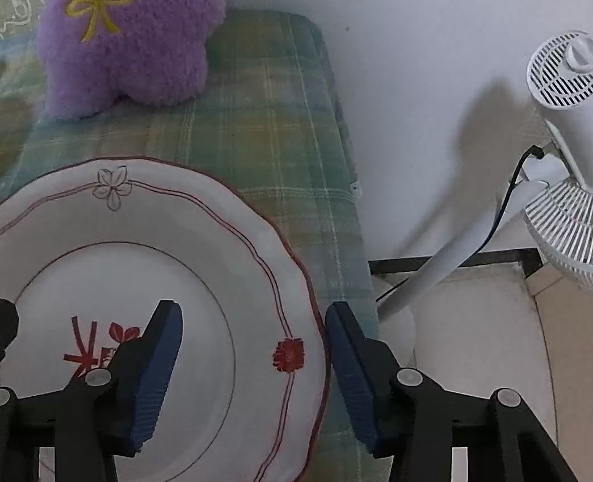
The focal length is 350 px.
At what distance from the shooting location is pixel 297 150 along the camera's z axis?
19.7 centimetres

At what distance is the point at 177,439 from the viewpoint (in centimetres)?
11.9

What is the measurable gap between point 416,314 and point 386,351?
90.2 centimetres

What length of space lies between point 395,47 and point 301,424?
384 millimetres

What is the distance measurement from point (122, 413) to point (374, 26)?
38.8 centimetres

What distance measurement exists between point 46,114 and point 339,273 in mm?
231

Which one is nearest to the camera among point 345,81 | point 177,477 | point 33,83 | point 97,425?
point 97,425

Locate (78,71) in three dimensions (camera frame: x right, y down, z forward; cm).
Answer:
(-13.1, -10.4, 16.5)

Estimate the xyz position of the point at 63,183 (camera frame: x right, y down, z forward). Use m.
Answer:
(-0.108, -0.026, 0.135)

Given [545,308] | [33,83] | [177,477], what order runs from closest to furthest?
[177,477], [33,83], [545,308]

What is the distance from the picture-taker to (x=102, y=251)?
146 millimetres

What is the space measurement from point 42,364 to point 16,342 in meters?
0.018

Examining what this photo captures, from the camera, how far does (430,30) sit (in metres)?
0.323

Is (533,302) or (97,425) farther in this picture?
(533,302)

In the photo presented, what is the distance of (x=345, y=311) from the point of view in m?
0.115

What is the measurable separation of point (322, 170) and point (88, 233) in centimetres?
12.6

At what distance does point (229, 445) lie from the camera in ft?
0.363

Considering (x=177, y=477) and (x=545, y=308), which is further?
(x=545, y=308)

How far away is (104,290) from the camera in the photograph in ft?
0.457

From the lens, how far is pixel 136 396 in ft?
0.235

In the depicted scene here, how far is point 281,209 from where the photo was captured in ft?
0.578

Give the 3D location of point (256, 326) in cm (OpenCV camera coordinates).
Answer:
(-1.4, 3.2, 12.7)

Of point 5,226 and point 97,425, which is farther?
point 5,226
